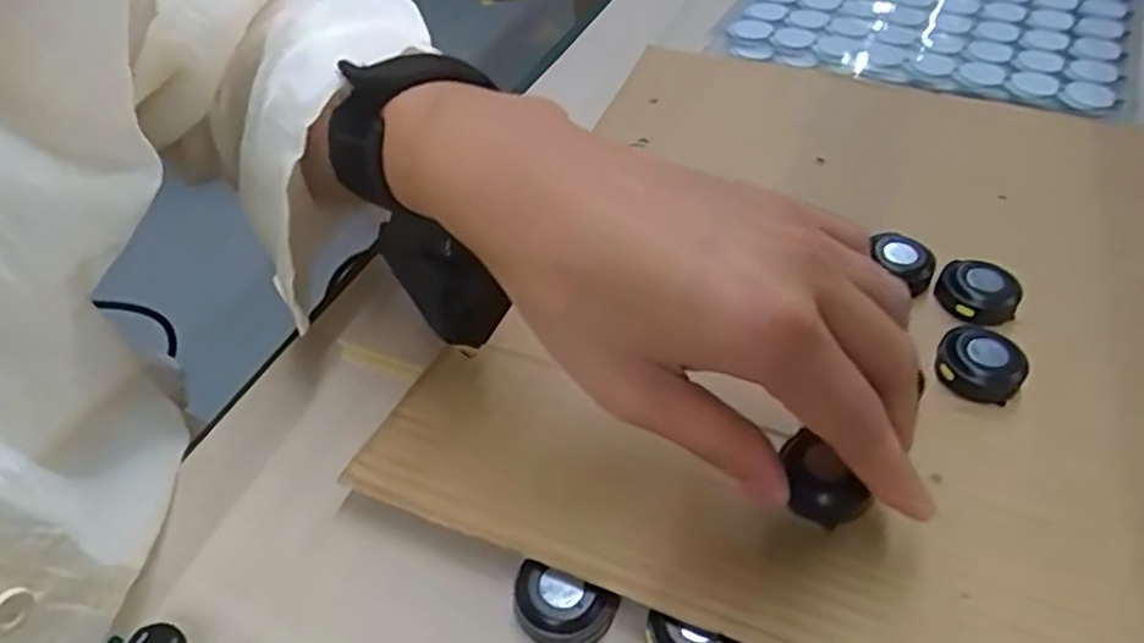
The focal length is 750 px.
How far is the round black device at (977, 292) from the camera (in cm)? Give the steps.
Edge pixels: (933, 292), (1022, 292)
Actual size ~ 3.6 cm
Size in pixels = 1022 - 933 = 89 px
Distance from the camera = focal length * actual size / size in pixels = 750 * 3.6 / 89 = 30.3 cm
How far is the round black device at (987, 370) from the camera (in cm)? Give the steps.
Edge pixels: (939, 343), (1022, 385)
Actual size ~ 3.5 cm
Size in pixels = sqrt((1022 - 939)**2 + (385 - 343)**2) = 93 px
Distance from the camera = focal length * actual size / size in pixels = 750 * 3.5 / 93 = 28.2 cm
